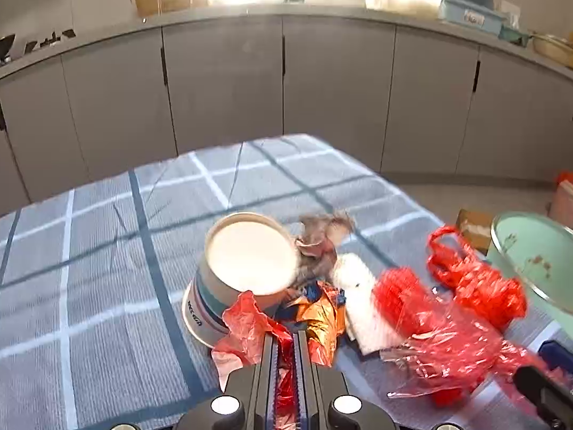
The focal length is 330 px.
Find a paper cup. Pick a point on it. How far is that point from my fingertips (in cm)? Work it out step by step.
Where the fingertips would meet: at (282, 346), depth: about 13.1 cm
Paper cup: at (250, 253), depth: about 16.7 cm
Forward = object depth - fingertip depth = 16.7 - 13.1 = 3.6 cm
Right of the fingertips: about -1.6 cm
Down from the fingertips: about -3.8 cm
Total distance = sqrt(forward^2 + right^2 + down^2) = sqrt(3.6^2 + (-1.6)^2 + (-3.8)^2) = 5.5 cm
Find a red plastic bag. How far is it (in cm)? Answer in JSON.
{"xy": [478, 286], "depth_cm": 23.5}
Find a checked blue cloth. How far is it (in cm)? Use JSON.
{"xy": [40, 330], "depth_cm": 24.3}
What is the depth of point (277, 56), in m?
1.004
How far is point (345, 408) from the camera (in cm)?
7.4
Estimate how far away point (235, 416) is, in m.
0.073
